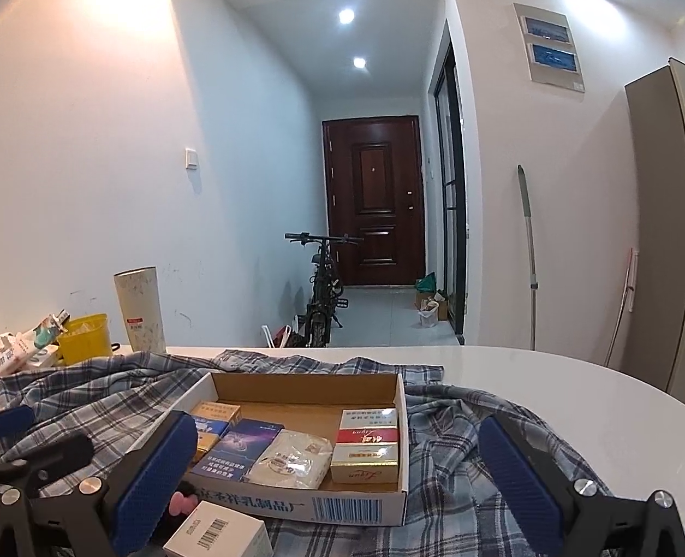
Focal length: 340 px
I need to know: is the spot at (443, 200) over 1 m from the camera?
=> yes
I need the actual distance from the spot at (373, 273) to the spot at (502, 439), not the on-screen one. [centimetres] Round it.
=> 420 cm
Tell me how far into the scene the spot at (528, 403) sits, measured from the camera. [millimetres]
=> 349 mm
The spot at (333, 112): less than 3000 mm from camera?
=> no
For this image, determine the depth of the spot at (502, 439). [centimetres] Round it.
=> 8 cm
